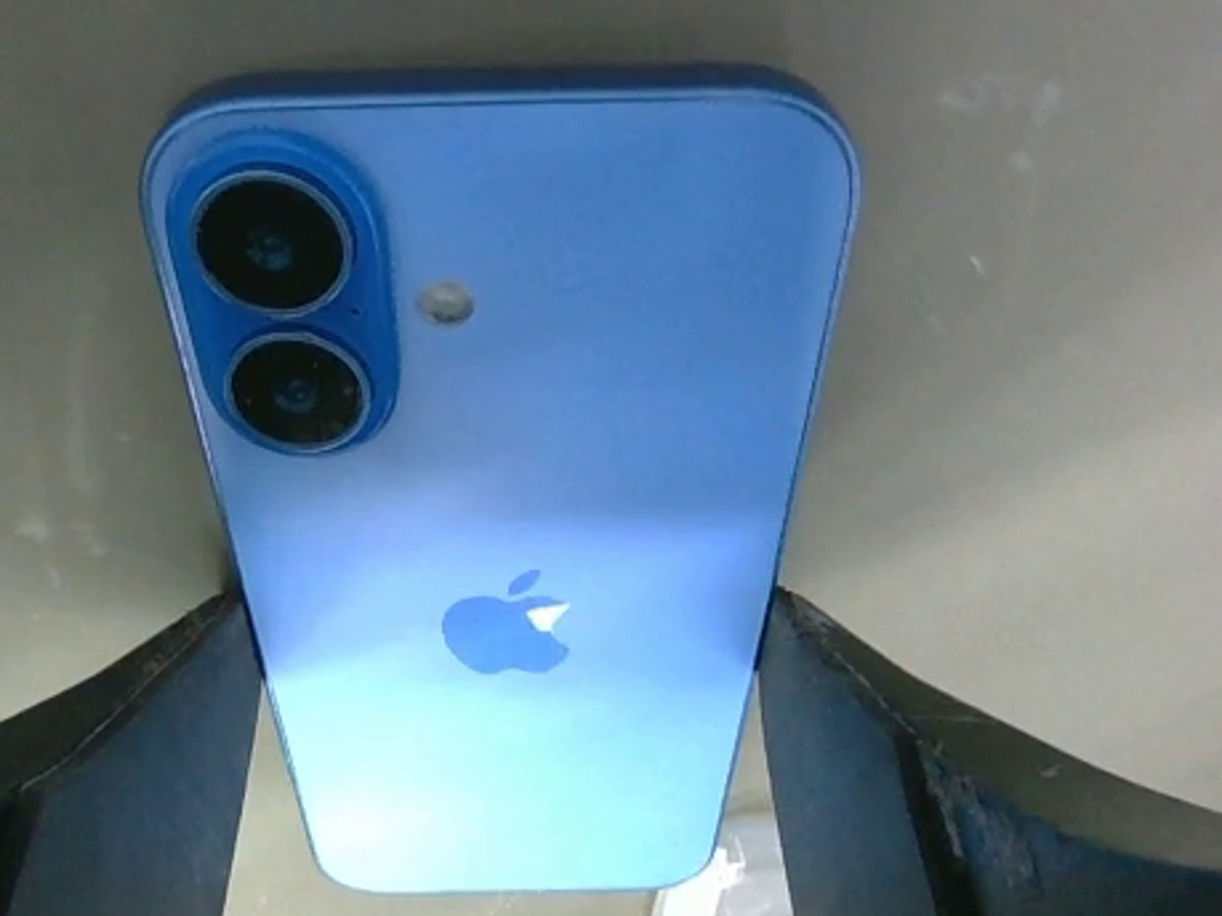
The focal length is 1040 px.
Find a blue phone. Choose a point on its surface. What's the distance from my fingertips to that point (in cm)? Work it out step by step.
Where the fingertips would meet: pixel (507, 620), depth ≈ 14.9 cm
Blue phone: pixel (501, 323), depth ≈ 11.1 cm
Forward = object depth − fingertip depth = 11.1 − 14.9 = -3.8 cm
Right of the fingertips ≈ -0.1 cm
Down from the fingertips ≈ -3.6 cm
Distance = √(forward² + right² + down²) = √((-3.8)² + (-0.1)² + (-3.6)²) = 5.2 cm
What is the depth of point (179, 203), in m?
0.099
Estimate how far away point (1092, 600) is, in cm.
18.0
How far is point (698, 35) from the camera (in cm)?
10.5
